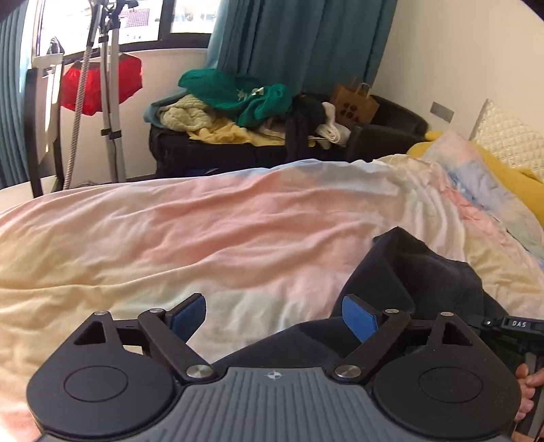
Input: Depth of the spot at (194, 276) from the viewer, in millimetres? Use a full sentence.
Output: The distance between the lens and the spot at (194, 276) is 290 mm.
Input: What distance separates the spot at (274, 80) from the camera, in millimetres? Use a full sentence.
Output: The spot at (274, 80) sits 1366 mm from the camera.
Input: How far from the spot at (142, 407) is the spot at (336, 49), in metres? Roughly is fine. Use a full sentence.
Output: A string stretched from the spot at (336, 49) to the spot at (142, 407) would measure 1.95 m.
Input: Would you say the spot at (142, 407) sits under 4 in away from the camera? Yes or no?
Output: yes
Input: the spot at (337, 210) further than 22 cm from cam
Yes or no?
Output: yes
